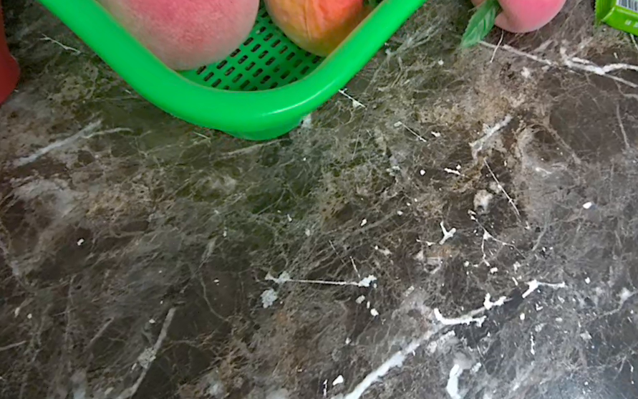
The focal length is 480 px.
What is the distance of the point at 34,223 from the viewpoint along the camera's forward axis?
30.2cm

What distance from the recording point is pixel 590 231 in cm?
30.5

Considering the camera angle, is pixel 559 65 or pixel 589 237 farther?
pixel 559 65

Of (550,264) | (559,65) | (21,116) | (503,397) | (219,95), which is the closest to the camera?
(219,95)

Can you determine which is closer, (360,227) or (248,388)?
(248,388)

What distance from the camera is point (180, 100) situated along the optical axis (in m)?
0.217

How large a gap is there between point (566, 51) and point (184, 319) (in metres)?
0.323

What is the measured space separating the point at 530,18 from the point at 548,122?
74 mm

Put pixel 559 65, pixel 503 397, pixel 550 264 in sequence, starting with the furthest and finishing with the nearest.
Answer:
pixel 559 65, pixel 550 264, pixel 503 397

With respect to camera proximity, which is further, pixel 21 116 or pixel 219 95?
pixel 21 116

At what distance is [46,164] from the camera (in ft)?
1.023

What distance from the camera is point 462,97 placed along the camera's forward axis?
0.334 m

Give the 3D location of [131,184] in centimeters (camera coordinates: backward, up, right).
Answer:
(-30.9, 1.0, -10.4)

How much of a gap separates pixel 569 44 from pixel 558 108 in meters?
0.061

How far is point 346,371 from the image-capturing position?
27.9cm

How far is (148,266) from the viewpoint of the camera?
29.5cm

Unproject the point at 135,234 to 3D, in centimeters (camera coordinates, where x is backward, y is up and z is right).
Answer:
(-30.0, -1.7, -9.8)

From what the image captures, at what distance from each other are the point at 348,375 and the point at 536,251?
13.9cm

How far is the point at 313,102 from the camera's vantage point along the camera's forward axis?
0.219 metres

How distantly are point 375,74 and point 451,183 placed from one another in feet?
0.298

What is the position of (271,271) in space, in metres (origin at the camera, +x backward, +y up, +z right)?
(-0.295, -0.037, -0.024)

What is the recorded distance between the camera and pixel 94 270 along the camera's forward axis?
0.966 feet

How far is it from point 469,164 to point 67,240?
0.240 m
